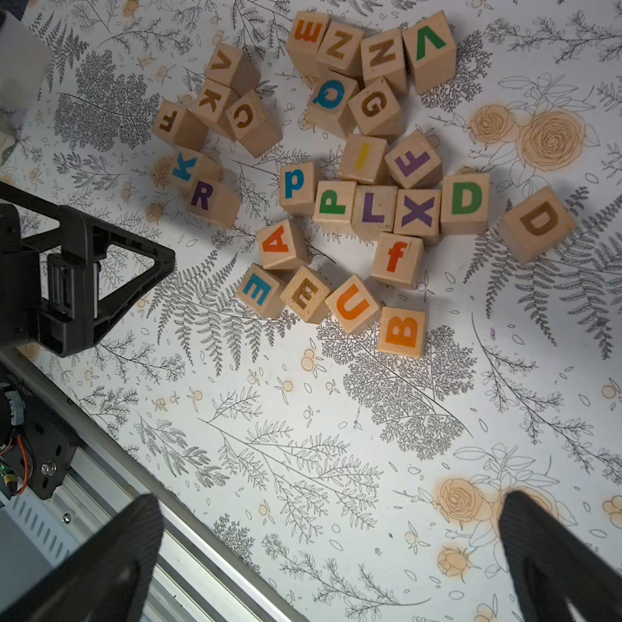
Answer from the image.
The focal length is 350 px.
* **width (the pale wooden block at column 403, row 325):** 3.0 centimeters
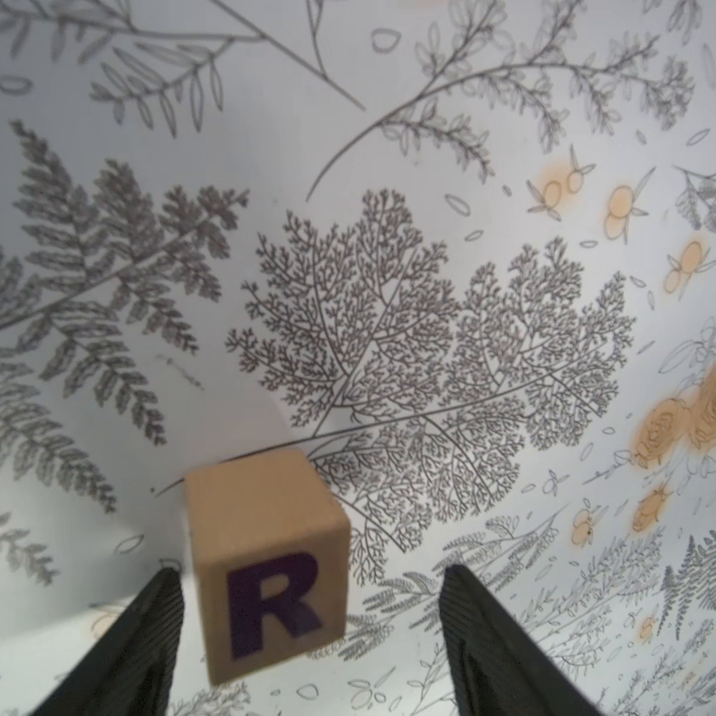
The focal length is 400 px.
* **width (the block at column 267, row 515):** 2.9 centimeters
